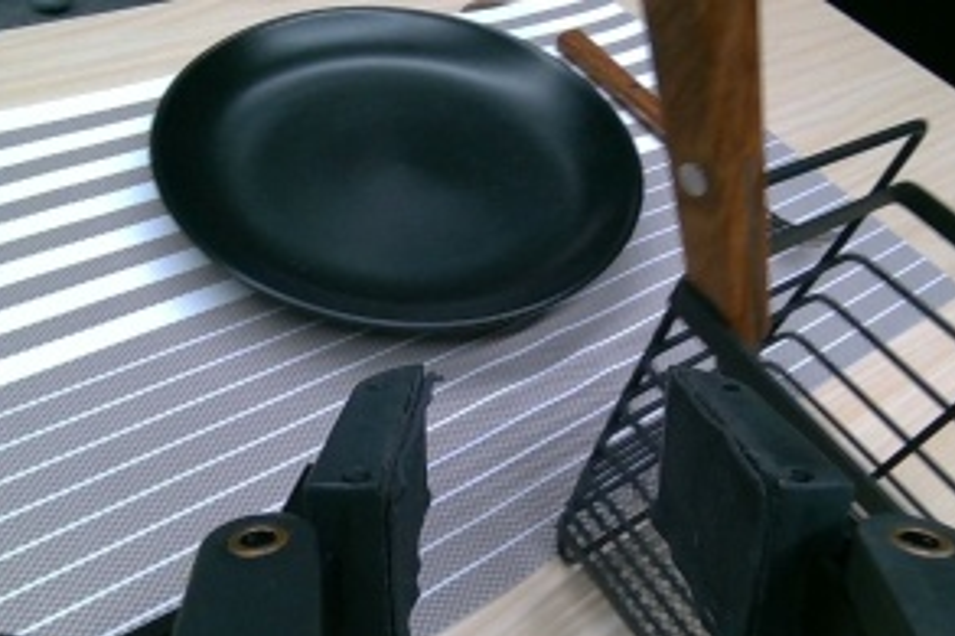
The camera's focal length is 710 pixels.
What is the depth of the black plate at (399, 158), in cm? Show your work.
Real size ≈ 20.7 cm
Opposite edges: (150, 153), (641, 184)
Size in the image = √((641 - 150)² + (184 - 153)²) = 492 px
Depth = focal length · real size / size in the image = 710 · 20.7 / 492 = 29.9 cm
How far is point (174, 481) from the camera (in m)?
0.235
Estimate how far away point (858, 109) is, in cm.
42.9
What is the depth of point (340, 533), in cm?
7.6
